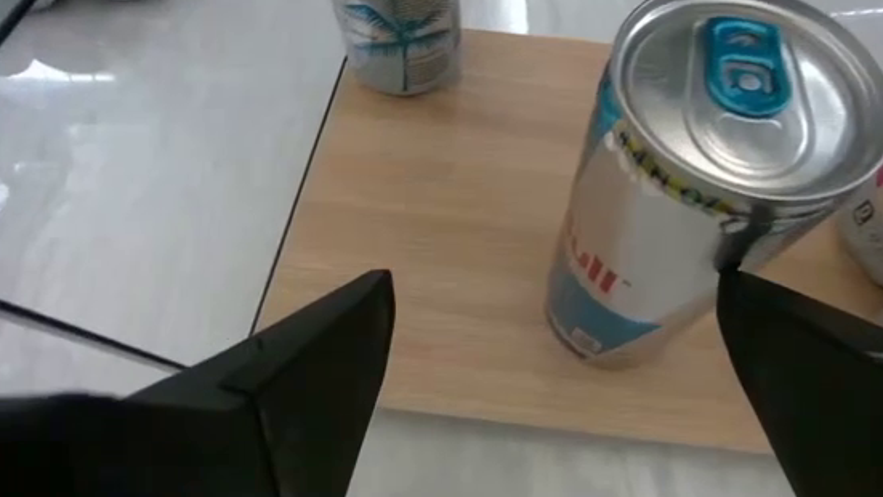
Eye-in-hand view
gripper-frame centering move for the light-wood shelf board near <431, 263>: left: 4.3 centimeters, then down: 4.2 centimeters
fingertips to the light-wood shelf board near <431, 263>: 12.1 centimeters
